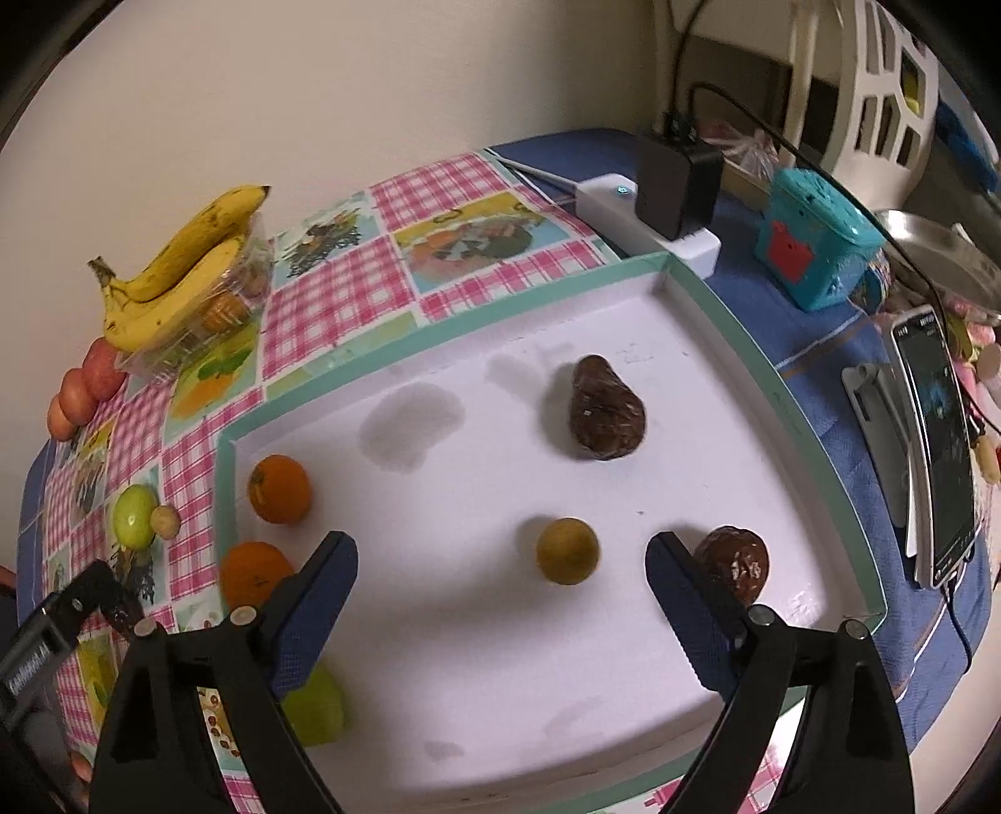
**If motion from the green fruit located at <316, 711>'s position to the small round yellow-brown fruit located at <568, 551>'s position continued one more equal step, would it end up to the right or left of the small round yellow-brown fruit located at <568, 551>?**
right

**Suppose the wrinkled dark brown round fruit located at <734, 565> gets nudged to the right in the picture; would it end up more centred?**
no

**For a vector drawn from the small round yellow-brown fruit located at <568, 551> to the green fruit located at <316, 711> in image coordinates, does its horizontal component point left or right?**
left

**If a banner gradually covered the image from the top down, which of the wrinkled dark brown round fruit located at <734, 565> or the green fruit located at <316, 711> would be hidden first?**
the wrinkled dark brown round fruit

